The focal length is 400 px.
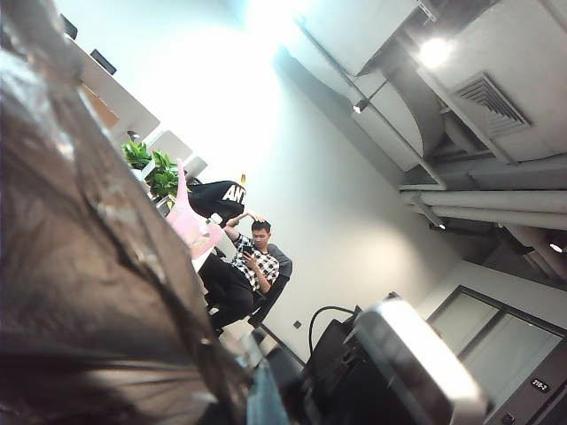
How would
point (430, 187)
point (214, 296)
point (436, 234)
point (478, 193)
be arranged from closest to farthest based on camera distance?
1. point (214, 296)
2. point (478, 193)
3. point (430, 187)
4. point (436, 234)

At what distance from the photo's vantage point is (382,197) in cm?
559.9

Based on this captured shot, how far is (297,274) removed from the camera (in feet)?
17.10

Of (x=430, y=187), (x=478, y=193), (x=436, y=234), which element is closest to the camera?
(x=478, y=193)

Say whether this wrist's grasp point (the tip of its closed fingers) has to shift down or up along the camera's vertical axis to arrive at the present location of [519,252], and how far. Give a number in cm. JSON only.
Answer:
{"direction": "down", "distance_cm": 40.2}

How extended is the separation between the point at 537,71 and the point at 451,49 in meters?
0.72

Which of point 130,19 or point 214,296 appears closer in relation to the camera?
point 214,296

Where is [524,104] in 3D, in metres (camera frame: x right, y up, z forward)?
(1.917, 0.905, 3.327)

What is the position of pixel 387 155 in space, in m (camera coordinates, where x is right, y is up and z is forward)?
(1.351, 0.819, 5.625)

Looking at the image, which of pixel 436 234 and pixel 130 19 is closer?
pixel 130 19

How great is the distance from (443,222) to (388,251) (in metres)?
0.84

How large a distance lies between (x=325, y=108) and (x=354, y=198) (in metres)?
1.27

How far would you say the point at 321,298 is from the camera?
17.435 ft

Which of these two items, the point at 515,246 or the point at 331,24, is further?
the point at 515,246

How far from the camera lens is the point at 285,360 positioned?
0.24 meters

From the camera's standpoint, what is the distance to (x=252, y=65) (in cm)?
502.9

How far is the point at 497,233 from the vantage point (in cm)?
479.9

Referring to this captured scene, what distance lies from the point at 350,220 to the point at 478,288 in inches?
73.19

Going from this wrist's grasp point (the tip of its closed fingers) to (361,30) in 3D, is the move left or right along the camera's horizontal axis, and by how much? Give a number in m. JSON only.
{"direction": "right", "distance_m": 0.629}

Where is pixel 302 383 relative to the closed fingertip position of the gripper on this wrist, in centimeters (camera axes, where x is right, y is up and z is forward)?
(1.6, -5.9, 13.5)

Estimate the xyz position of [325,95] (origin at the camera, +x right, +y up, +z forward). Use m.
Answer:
(0.458, 1.572, 5.322)

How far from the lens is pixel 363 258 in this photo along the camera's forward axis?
5.51 meters

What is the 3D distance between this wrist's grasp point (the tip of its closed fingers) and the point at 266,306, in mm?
3884

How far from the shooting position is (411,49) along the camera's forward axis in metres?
3.72

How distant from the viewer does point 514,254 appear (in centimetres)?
508.7

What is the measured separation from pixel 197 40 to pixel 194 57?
0.21 m

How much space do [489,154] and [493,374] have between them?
236.2cm
